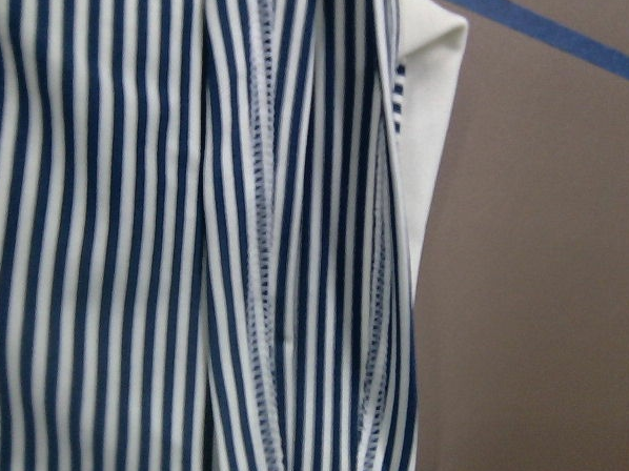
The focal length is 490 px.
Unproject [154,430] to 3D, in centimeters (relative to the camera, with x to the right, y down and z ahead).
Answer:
(-4.8, 5.8, 14.5)

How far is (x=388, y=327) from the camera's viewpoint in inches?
6.23

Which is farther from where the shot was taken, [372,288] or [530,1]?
[530,1]

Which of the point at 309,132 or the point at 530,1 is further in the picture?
the point at 530,1

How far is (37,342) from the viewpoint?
13.1cm

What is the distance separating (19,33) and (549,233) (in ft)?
0.652

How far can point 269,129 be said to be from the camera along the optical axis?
0.146 m

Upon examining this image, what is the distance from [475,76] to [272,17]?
0.083 metres

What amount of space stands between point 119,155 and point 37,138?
0.82 inches

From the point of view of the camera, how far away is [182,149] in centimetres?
14.0

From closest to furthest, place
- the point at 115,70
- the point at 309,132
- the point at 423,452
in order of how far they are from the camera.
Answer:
the point at 115,70 < the point at 309,132 < the point at 423,452

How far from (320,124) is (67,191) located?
0.250 ft

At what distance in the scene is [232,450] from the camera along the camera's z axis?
0.489ft

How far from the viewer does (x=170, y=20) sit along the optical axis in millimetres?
136

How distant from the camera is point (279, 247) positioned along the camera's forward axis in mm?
151

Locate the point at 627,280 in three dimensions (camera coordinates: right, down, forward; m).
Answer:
(0.143, 0.020, 0.225)

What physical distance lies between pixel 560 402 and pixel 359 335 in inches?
4.47

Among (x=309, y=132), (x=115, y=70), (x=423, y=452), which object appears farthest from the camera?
(x=423, y=452)

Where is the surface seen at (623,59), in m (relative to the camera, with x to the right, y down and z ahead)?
(0.135, -0.077, 0.212)

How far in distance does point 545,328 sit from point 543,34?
0.121 meters

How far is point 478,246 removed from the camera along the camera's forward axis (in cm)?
19.1

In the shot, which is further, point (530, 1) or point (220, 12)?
point (530, 1)

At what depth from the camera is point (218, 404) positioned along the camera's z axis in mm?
148
